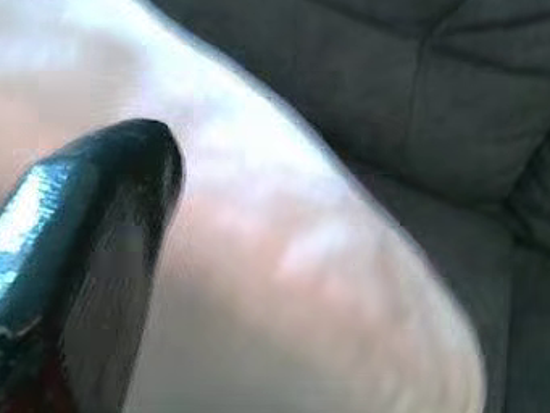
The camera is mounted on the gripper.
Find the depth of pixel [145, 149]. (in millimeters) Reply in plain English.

From where the picture was taken, pixel [145, 149] is about 87 mm away.

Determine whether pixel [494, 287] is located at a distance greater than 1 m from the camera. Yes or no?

no

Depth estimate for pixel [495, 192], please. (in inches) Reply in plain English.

Relative to the camera, pixel [495, 192] sits at a depth of 24.2 in.

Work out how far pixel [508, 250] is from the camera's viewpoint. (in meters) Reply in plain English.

In this image, the depth of pixel [508, 250] is roughly 0.611 m.

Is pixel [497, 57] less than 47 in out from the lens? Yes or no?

yes

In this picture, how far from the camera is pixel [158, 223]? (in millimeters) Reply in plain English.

The z-distance from the camera to pixel [158, 223] is 90 mm.

